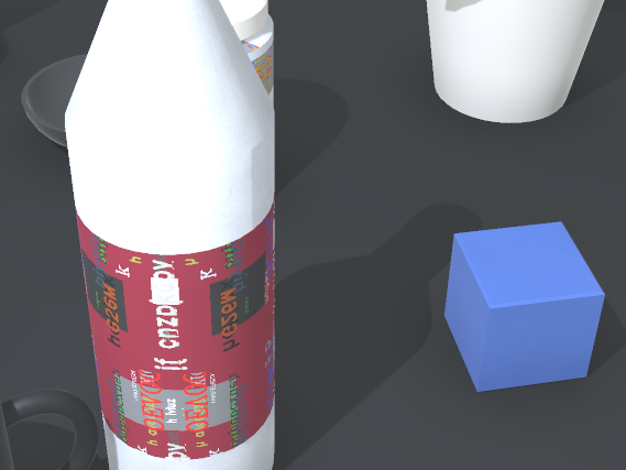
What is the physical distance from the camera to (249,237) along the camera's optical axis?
44.2 cm

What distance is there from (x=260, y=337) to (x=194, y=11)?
0.143 metres

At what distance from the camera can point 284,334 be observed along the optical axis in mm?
618

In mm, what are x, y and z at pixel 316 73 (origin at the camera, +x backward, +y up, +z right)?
(-827, 112, 2)

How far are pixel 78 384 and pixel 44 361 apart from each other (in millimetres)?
25

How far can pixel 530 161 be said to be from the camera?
74.8 centimetres

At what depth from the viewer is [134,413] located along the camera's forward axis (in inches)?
19.17

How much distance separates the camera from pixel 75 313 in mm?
628

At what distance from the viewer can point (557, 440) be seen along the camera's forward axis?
0.563 metres

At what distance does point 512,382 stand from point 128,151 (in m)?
0.262

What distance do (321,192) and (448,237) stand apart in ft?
0.275

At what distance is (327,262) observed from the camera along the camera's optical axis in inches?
26.17

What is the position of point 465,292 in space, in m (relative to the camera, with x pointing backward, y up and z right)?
(-0.587, -0.028, 0.075)

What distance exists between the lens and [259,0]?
0.635m
